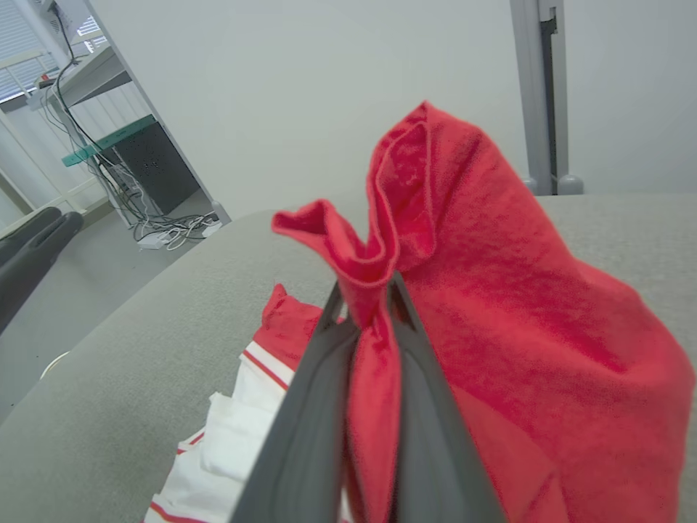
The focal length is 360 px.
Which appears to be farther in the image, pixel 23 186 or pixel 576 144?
pixel 23 186

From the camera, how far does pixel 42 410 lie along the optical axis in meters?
0.386

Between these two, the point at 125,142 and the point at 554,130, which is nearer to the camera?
the point at 554,130

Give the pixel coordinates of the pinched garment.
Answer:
(514, 313)

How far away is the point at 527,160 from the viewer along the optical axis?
60.3cm

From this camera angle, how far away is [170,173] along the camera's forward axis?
213.5 cm

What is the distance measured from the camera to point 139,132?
6.455 feet

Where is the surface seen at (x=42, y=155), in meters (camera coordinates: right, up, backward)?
(-2.397, 0.828, -2.844)

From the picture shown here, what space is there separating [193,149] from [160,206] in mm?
1143

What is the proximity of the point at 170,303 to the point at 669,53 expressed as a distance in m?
0.716

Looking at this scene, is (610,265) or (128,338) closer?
(610,265)

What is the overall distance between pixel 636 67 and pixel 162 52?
3.325 ft

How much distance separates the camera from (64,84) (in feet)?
5.325

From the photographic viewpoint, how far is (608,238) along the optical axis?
270 millimetres

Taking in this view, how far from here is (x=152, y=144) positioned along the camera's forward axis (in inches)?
80.33

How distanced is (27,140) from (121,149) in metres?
1.624

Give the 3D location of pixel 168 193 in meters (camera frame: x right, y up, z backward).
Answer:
(-1.047, 0.398, -2.120)

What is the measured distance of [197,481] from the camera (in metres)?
0.227
